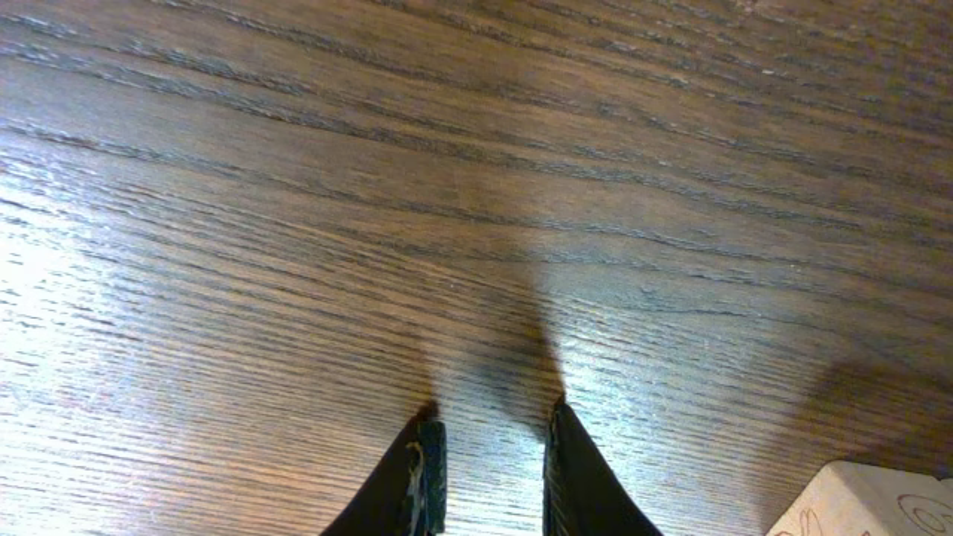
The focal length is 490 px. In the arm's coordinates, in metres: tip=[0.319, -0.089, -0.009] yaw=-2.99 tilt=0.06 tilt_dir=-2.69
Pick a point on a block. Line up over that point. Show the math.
Block: pixel (861, 499)
Spot straight below the gripper: (472, 430)
Offset right in the image ≈ 0.080 m
Offset up in the image ≈ -0.013 m
Image right, in the arm's axes = (cos(yaw), sin(yaw)) = (cos(-2.99), sin(-2.99)) = (-0.989, -0.151)
Image up, in the arm's axes = (-sin(yaw), cos(yaw)) = (0.151, -0.989)
Move = offset right × image right + offset up × image up = 0.080 × (-0.989, -0.151) + (-0.013) × (0.151, -0.989) = (-0.081, 0.001) m
Target = tip + move = (0.319, -0.089) + (-0.081, 0.001) = (0.238, -0.088) m
Distance to move = √((-0.081)² + 0.001²) = 0.081 m
Lined up before the move (within 0.02 m)? 0.081 ≥ 0.02, so no
